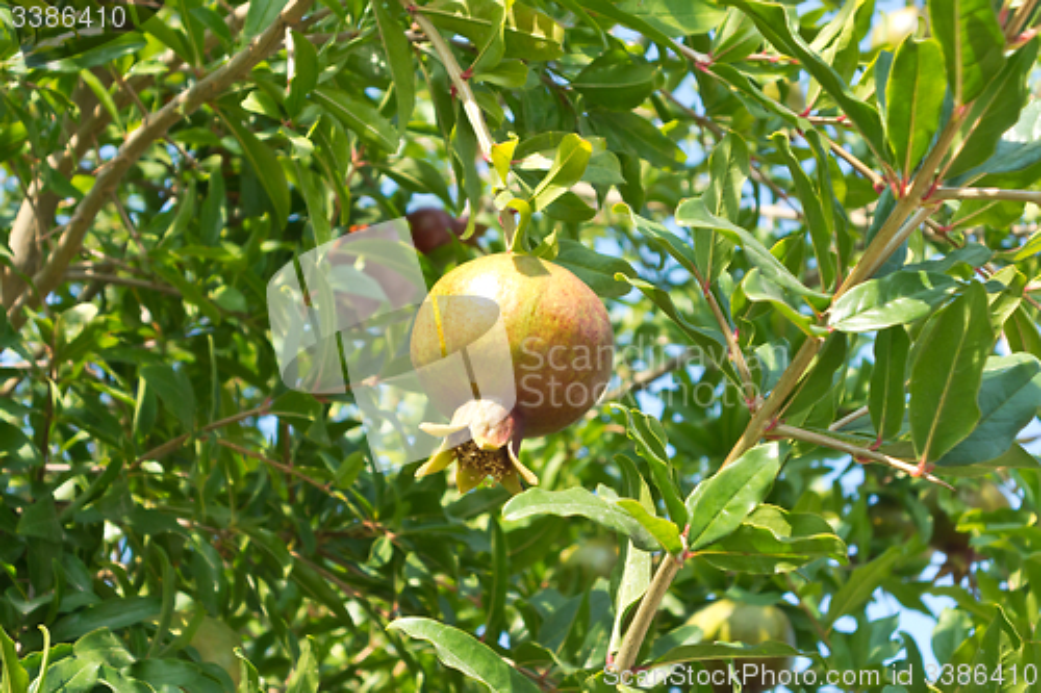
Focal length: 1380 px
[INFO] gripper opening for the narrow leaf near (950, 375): 0.024 m
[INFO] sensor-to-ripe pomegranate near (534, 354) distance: 0.496 m
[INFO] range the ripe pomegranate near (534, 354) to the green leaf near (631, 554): 0.136 m
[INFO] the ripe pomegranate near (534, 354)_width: 0.073 m
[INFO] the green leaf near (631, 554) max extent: 0.078 m
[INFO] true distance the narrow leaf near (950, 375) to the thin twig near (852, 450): 0.044 m
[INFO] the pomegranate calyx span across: 0.048 m
